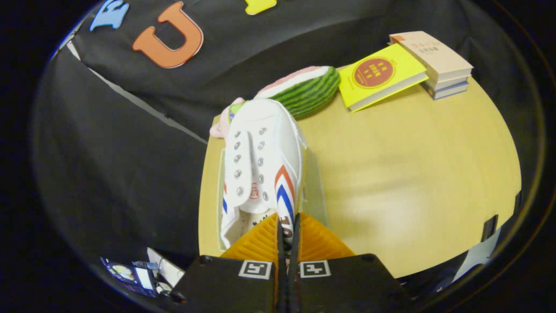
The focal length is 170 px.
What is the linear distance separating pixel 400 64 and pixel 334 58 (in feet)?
1.037

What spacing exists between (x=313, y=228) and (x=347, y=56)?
0.729 meters

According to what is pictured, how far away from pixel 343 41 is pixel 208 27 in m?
0.520

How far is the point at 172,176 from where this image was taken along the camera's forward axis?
2.772ft

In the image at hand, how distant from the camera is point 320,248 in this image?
8.8 cm

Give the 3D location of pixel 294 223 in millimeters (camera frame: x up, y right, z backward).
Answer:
(-61, 13, -127)

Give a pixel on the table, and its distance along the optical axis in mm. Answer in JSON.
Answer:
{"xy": [411, 163], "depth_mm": 323}

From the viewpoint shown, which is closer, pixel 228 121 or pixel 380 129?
pixel 380 129

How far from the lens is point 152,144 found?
754mm

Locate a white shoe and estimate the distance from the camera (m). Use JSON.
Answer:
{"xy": [262, 163], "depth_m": 0.153}

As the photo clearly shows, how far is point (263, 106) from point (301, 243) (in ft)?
0.484

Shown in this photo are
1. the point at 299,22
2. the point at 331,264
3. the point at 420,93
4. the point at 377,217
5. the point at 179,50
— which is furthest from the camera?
the point at 179,50

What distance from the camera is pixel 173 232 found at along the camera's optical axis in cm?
74.8

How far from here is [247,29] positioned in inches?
17.41

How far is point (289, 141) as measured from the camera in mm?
150

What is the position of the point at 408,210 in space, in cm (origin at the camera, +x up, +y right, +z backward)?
(-14.8, 28.5, -28.2)

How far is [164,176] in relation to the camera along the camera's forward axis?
801 mm

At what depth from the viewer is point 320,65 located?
0.602 meters

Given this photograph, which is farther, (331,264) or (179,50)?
(179,50)

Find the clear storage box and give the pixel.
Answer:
[315, 185]
